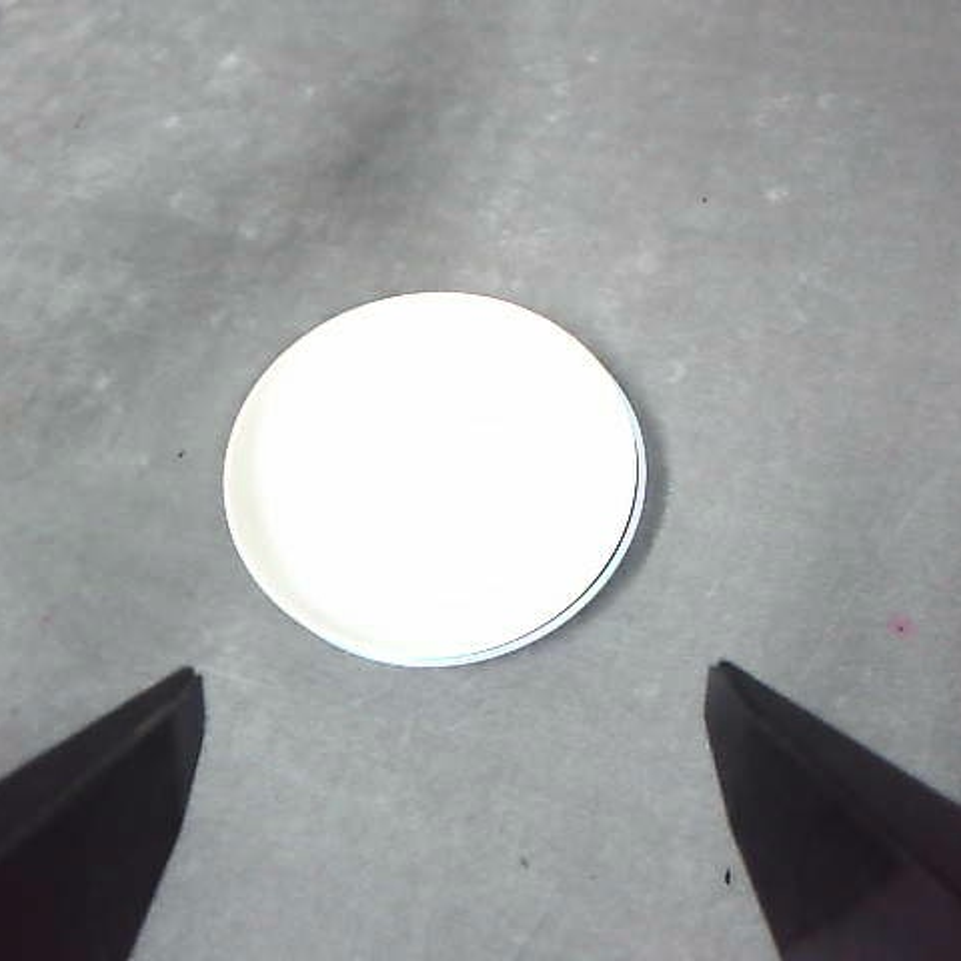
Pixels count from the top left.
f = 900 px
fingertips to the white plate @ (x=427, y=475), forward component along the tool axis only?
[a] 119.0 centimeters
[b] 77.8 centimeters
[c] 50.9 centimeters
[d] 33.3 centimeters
[d] 33.3 centimeters
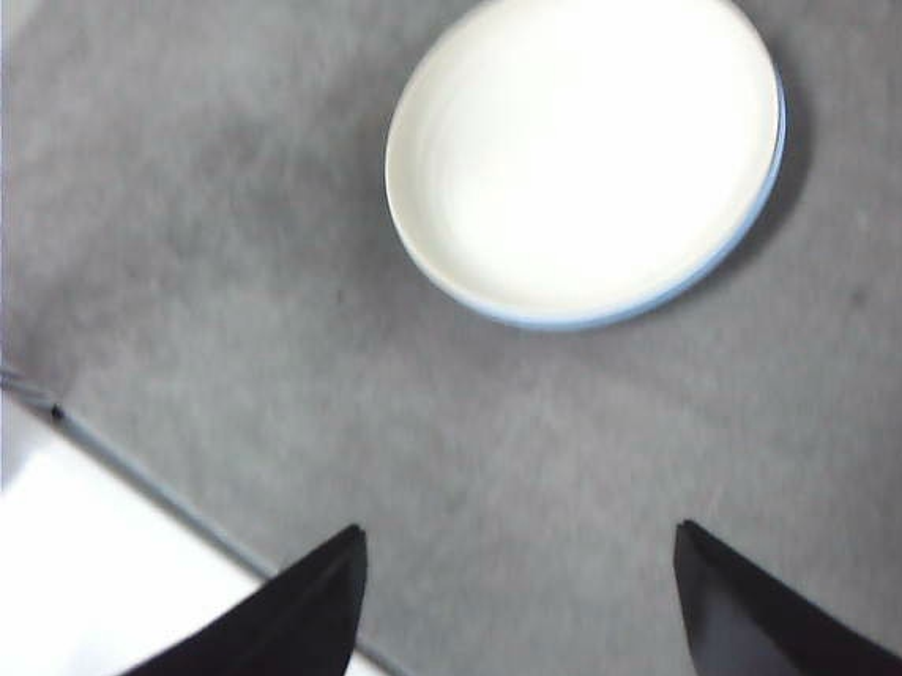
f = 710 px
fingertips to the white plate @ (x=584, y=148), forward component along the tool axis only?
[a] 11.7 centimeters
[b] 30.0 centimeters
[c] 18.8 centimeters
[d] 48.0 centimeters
[b] 30.0 centimeters
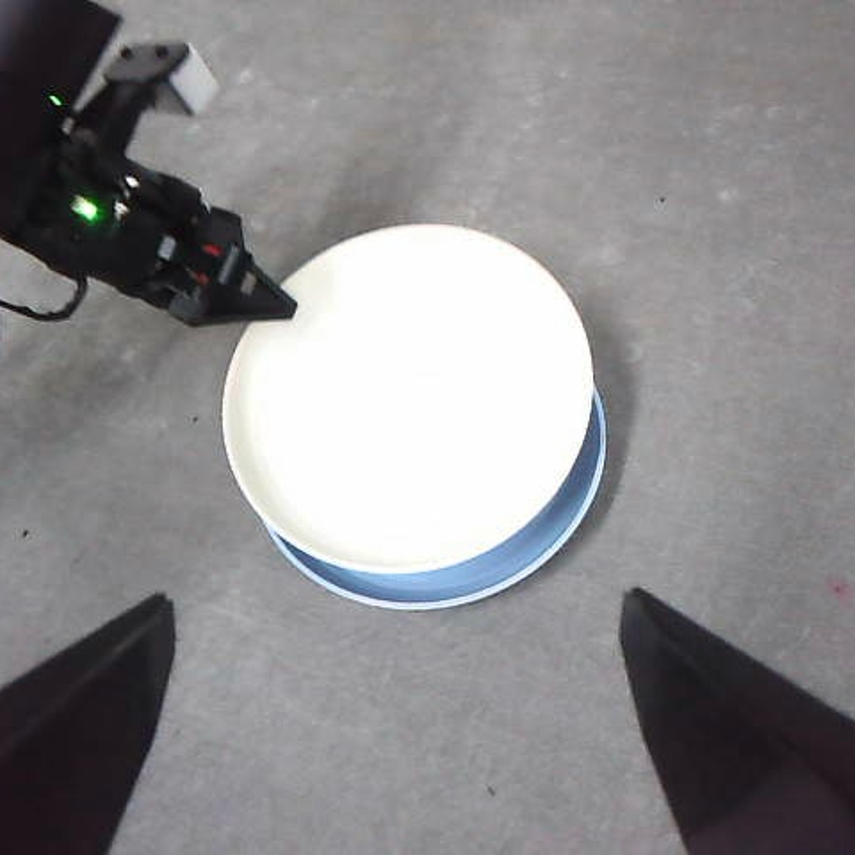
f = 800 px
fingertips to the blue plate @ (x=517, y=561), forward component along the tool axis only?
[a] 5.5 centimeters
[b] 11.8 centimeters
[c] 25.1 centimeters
[c] 25.1 centimeters
